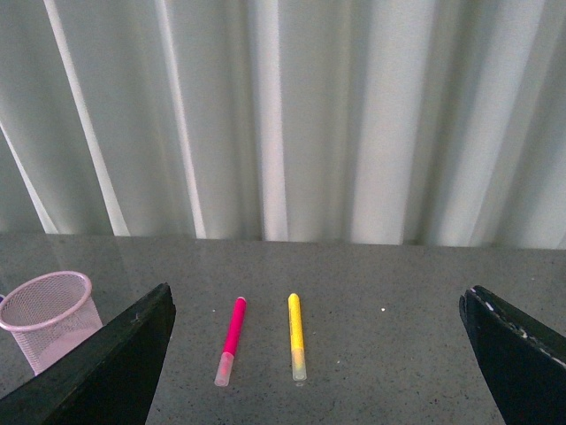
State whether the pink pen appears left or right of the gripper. left
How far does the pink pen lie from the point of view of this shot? 16.5 inches
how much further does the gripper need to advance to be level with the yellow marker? 9.9 inches
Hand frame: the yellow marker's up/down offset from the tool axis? 11.2 inches down
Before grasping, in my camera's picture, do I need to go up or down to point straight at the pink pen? down
